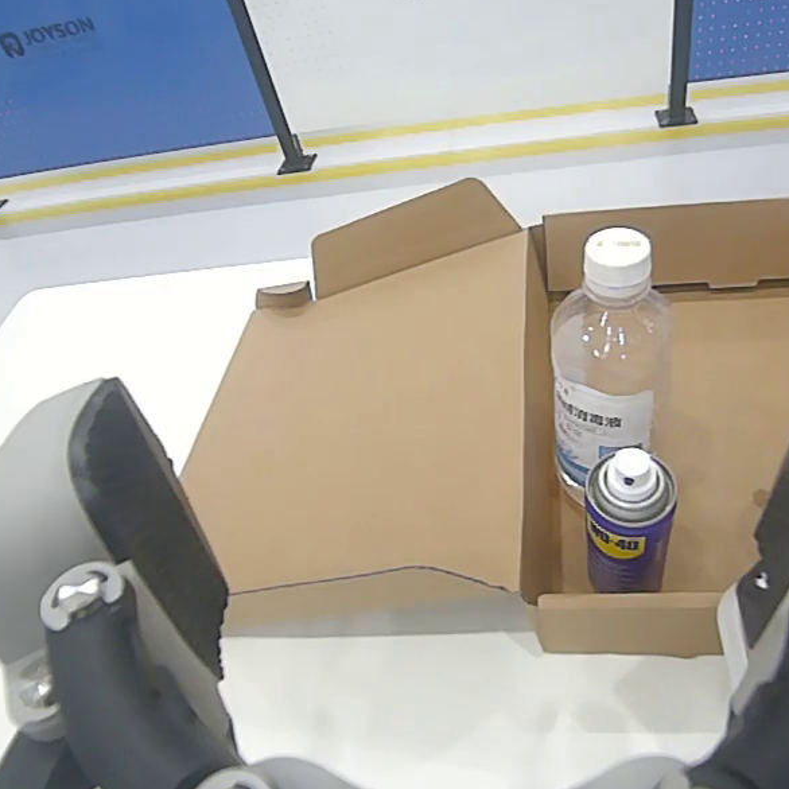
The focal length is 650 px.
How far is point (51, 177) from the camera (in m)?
2.808
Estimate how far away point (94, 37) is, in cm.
226.9
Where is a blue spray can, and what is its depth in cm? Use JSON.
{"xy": [633, 516], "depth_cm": 29.8}
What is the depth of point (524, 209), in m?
2.061
